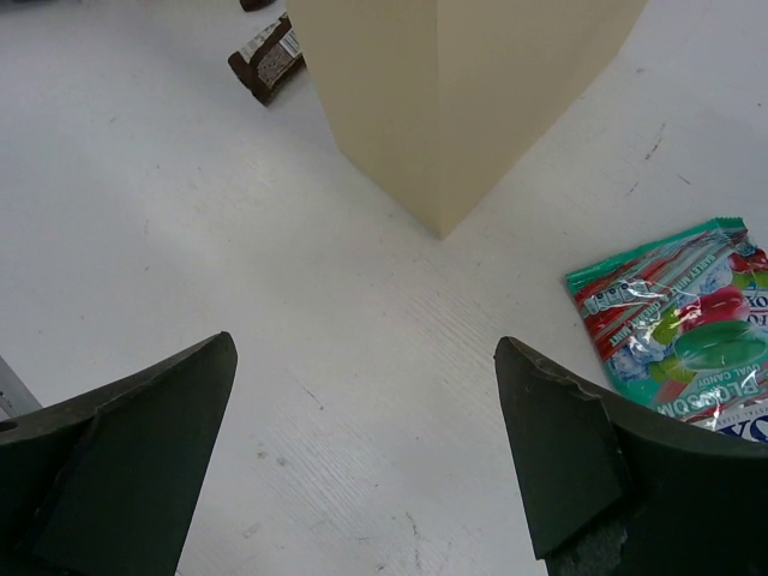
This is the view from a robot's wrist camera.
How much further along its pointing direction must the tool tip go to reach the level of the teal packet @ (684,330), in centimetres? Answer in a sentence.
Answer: The approach-axis offset between the TCP and the teal packet @ (684,330) is 9.5 centimetres.
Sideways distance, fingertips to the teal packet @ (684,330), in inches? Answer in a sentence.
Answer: The lateral move that lines the hand up with the teal packet @ (684,330) is 8.0 inches right.
